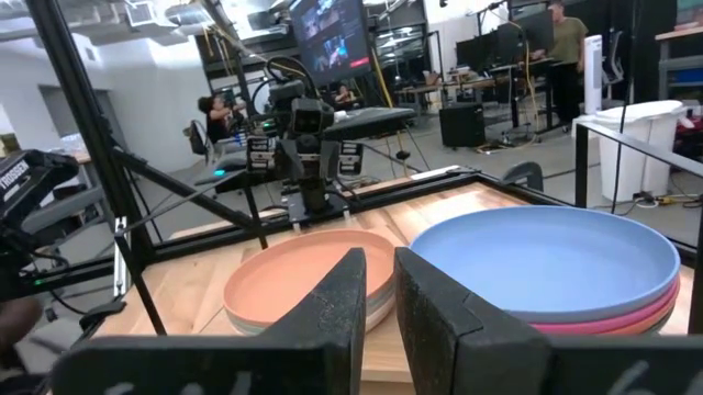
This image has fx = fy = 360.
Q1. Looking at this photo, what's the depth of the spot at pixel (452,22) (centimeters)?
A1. 440.0cm

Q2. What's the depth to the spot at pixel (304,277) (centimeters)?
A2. 42.7cm

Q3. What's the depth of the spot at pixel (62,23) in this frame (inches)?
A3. 22.3in

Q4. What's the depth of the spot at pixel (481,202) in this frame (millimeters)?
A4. 673mm

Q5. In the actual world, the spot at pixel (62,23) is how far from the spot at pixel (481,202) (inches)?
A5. 30.6in

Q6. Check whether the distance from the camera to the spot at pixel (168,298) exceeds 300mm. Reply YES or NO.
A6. YES

